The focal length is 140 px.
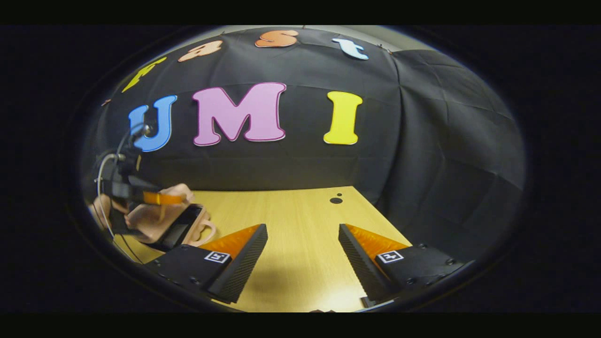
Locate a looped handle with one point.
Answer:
[206,232]

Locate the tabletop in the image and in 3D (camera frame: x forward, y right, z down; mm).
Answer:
(300, 225), at (439, 0, 165)

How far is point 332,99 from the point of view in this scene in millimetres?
454

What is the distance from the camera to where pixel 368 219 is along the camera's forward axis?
0.457 metres

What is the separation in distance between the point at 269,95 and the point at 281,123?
13.7cm

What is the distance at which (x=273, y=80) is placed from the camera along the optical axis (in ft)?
1.225

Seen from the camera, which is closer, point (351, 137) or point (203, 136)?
point (203, 136)

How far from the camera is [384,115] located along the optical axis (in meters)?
0.526

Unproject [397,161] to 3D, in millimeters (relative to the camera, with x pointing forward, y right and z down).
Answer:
(670, 564, -126)

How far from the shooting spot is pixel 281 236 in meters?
0.387

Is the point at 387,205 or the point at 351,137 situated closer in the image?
the point at 351,137

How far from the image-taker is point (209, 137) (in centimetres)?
43.1

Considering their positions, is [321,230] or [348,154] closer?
[321,230]

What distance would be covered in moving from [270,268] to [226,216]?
29.1 cm

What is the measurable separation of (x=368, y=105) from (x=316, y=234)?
0.628 m

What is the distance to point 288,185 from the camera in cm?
64.2

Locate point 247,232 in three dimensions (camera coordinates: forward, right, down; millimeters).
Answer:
(124, -53, 58)

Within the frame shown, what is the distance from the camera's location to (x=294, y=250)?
0.336m

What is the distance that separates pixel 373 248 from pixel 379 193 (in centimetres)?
85.0
